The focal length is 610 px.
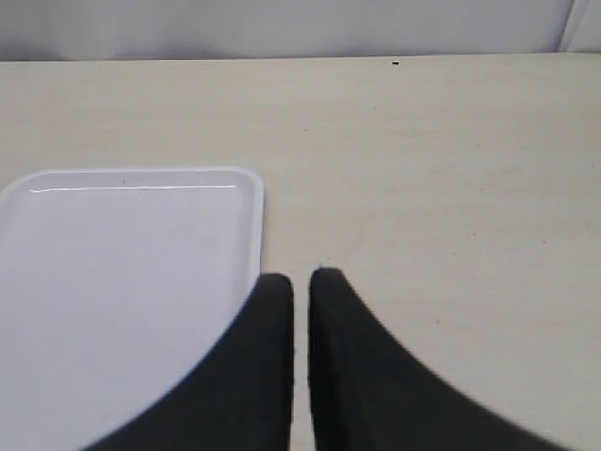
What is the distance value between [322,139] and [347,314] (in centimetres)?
47.1

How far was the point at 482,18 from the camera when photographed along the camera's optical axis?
0.66 m

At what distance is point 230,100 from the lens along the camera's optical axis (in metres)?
0.62

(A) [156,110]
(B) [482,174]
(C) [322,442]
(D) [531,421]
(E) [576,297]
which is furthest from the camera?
(A) [156,110]

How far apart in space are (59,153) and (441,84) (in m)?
0.39

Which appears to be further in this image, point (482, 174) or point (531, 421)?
point (482, 174)

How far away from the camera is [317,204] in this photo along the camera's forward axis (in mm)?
481

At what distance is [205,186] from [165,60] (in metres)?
0.27

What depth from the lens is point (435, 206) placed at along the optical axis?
18.81 inches

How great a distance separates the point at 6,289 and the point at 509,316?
32.3 cm

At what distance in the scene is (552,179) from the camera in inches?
19.90

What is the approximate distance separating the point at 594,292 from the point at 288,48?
42.3cm

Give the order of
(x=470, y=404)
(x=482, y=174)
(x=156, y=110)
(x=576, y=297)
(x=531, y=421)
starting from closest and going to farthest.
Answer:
(x=470, y=404)
(x=531, y=421)
(x=576, y=297)
(x=482, y=174)
(x=156, y=110)

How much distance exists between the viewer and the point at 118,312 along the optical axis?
39.3cm

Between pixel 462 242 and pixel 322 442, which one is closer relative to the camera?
pixel 322 442

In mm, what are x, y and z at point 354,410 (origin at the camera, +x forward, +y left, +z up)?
(70, -6, -20)

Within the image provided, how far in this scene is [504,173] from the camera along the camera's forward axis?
1.685 feet

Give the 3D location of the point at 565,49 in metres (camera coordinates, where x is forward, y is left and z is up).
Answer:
(0.686, -0.293, 0.196)

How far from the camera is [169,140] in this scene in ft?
1.83

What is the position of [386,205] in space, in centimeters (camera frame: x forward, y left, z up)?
(47.9, -6.7, 1.6)

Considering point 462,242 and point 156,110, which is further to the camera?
point 156,110

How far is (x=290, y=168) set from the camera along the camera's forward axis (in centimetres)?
52.0

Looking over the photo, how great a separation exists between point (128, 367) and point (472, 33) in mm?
517
